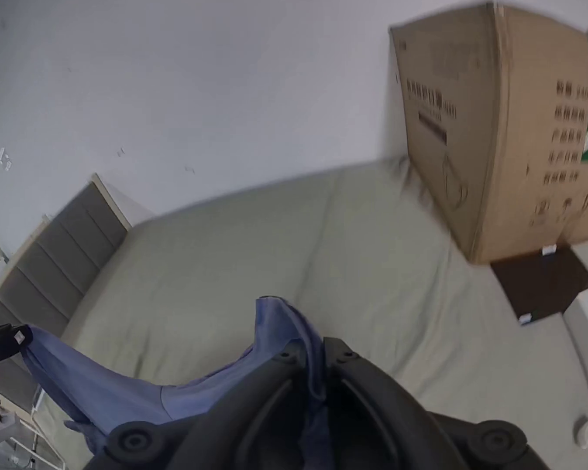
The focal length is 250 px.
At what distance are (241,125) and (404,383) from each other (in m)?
0.977

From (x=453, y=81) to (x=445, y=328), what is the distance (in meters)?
0.486

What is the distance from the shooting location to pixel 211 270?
706 mm

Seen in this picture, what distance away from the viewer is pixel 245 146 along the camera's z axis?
3.187 ft

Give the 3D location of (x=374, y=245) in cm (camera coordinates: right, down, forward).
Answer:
(19.8, 2.6, 58.5)

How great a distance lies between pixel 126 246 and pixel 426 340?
4.247 feet

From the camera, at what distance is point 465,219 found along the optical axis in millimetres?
462

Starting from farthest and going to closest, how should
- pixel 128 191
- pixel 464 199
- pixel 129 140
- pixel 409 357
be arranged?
pixel 128 191
pixel 129 140
pixel 464 199
pixel 409 357

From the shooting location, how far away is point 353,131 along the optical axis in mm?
887

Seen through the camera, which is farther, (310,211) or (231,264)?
(310,211)

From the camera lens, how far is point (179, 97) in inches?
33.15

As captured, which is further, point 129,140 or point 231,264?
point 129,140

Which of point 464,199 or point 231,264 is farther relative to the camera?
point 231,264

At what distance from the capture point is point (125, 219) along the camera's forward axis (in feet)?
4.075

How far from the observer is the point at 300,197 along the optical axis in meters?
0.872

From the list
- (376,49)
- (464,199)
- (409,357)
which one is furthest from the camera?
(376,49)

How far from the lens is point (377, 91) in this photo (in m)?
0.773

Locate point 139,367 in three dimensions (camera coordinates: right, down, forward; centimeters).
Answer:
(-40.5, 33.5, 49.9)

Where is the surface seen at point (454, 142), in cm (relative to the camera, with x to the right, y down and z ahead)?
(35.2, -20.9, 45.0)

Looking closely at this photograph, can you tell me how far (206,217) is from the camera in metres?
0.983

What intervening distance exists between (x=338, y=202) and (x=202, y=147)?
2.100 feet

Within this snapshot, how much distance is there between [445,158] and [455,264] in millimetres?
264

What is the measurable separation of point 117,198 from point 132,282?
0.688 metres
